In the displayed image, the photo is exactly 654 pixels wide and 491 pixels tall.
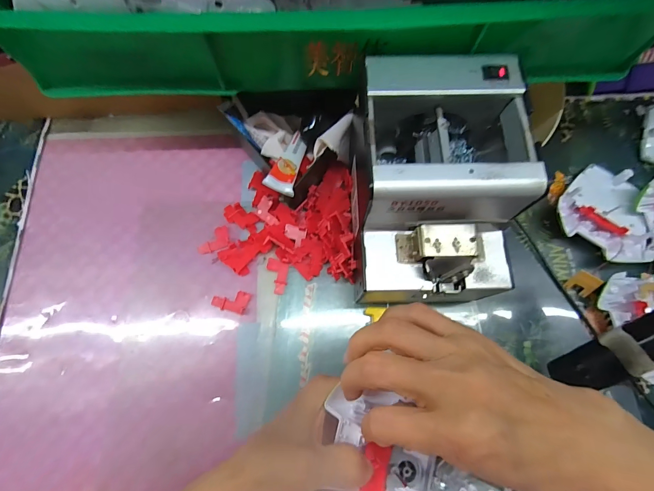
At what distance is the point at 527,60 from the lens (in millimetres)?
362

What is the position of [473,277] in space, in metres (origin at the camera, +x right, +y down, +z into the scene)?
(0.122, 0.027, 0.272)

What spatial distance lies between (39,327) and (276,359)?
0.808 feet

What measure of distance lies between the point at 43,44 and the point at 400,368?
346 millimetres

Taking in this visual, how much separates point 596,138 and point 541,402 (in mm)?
388

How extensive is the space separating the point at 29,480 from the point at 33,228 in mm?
250

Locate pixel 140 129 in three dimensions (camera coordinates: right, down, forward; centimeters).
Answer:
(-23.5, -14.7, 41.1)

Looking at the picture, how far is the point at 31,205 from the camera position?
37.4 cm

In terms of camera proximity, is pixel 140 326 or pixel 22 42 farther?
pixel 140 326

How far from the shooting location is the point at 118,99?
0.411 metres

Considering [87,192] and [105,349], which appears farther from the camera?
[87,192]

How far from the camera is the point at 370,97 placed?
24.7 cm

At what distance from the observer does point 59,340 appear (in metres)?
0.331

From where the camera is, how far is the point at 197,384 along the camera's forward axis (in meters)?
0.319

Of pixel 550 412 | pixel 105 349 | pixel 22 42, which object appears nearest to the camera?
pixel 550 412

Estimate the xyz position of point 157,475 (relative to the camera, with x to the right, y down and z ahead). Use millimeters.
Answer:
(-154, 208, 295)

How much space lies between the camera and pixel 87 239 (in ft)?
1.180

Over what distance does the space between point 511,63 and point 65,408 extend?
0.499 metres

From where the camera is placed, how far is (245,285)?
1.136 ft

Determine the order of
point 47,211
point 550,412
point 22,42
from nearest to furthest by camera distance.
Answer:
point 550,412
point 22,42
point 47,211

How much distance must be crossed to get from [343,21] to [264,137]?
0.135 m

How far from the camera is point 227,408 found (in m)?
0.313

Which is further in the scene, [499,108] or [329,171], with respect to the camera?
[329,171]
